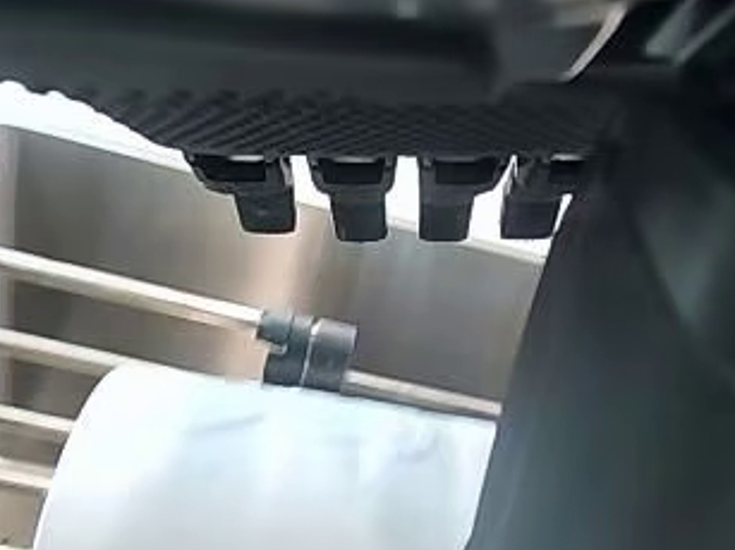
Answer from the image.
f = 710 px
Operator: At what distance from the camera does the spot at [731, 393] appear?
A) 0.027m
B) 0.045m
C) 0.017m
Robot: B
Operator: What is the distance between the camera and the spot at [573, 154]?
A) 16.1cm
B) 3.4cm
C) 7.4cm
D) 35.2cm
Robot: C
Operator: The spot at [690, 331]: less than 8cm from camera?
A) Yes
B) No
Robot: A
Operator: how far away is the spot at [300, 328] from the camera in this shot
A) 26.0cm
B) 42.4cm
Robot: A
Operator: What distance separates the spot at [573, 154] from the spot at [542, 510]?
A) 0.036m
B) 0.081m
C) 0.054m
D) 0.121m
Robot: A
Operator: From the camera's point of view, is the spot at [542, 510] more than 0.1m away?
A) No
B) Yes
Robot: A
